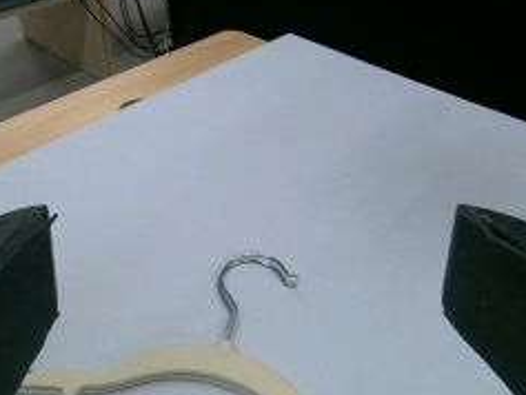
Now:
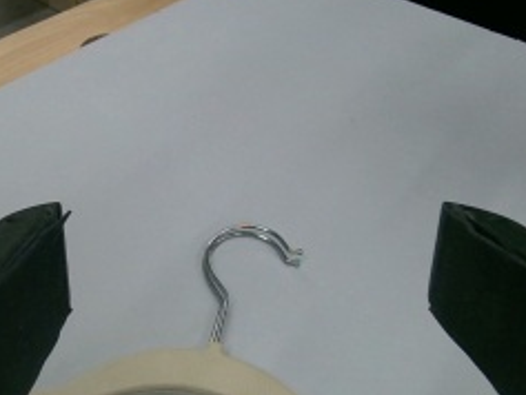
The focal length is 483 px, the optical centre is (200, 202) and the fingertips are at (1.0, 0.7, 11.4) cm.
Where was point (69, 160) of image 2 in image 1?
[107, 201]
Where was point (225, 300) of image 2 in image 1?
[234, 310]
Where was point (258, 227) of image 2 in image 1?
[262, 255]
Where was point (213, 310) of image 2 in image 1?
[225, 318]
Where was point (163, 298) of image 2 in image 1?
[184, 308]
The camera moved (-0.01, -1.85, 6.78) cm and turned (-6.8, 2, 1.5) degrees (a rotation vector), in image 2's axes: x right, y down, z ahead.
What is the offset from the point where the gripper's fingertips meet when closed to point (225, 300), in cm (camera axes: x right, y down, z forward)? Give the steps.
Match in image 1: (234, 310)
Lens distortion: small
With the camera's turn undone = (234, 310) rotated by (6.8, -2, -1.5) degrees = (219, 250)
Shift in y = 250 - 300 = -50 px
Pixels from centre = 250 - 202 = 48 px
Depth = (focal length · move down - pixels from centre · move ahead) / shift = (483 · (-1.85) - 48 · 6.78) / (-50) = (-893.55 - 325.44) / (-50) = -1218.99 / (-50) = 24.4 cm
Right of the camera = (x - centre x) · depth / focal length = (225 - 200) · 24.4 / 483 = 1.3 cm
Down from the camera = (y - centre y) · depth / focal length = (300 - 202) · 24.4 / 483 = 5.0 cm
From the fingertips = (right, down, depth) - fingertips = (1.3, 5.0, 24.4) - (1.0, 0.7, 11.4) = (0.3, 4.3, 13.0) cm
If I closed now, would that point be between the fingertips? no
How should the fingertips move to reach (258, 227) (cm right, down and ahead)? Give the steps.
Match in image 1: (262, 255)
Lens distortion: small
With the camera's turn undone = (262, 255) rotated by (6.8, -2, -1.5) degrees = (245, 196)
Shift in y = 196 - 227 = -31 px
Pixels from centre = 196 - 202 = -6 px
Depth = (focal length · move down - pixels from centre · move ahead) / shift = (483 · (-1.85) - (-6) · 6.78) / (-31) = (-893.55 - (-40.68)) / (-31) = -852.87 / (-31) = 27.5 cm
Right of the camera = (x - centre x) · depth / focal length = (258 - 200) · 27.5 / 483 = 3.3 cm
Down from the camera = (y - centre y) · depth / focal length = (227 - 202) · 27.5 / 483 = 1.4 cm
From the fingertips = (right, down, depth) - fingertips = (3.3, 1.4, 27.5) - (1.0, 0.7, 11.4) = (2.3, 0.7, 16.1) cm
If I closed now, would that point be between the fingertips? no
